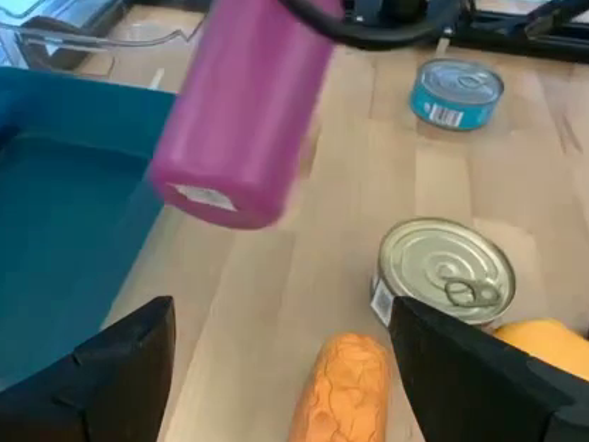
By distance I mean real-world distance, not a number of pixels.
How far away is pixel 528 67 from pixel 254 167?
525 mm

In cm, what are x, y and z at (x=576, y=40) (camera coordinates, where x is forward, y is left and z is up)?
(63.3, -35.3, 22.8)

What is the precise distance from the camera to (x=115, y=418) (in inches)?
2.59

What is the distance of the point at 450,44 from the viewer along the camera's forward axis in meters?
0.637

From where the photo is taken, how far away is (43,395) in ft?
0.186

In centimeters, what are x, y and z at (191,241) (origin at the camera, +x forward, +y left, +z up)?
(36.1, 8.3, -1.6)

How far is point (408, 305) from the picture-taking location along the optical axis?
103 millimetres

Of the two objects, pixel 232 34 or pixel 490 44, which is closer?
pixel 232 34

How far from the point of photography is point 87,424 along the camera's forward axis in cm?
5.6

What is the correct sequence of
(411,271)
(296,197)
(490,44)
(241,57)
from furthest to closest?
(490,44), (296,197), (411,271), (241,57)

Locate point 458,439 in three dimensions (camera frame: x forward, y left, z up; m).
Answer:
(0.081, -0.028, -0.038)

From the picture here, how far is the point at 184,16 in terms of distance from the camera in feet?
2.068

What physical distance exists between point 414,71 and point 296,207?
282mm

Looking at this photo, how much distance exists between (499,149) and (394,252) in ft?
0.755

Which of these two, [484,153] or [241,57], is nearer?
[241,57]

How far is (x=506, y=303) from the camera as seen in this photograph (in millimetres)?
303

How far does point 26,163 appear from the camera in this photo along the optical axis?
39.7cm

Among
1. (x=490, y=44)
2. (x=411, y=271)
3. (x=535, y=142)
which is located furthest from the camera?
(x=490, y=44)

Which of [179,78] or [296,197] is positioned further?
[179,78]

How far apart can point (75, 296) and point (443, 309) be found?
22.2 centimetres

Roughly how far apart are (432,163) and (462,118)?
6.9 centimetres

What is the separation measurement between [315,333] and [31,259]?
0.221 meters

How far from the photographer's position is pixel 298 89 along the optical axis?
0.225 metres
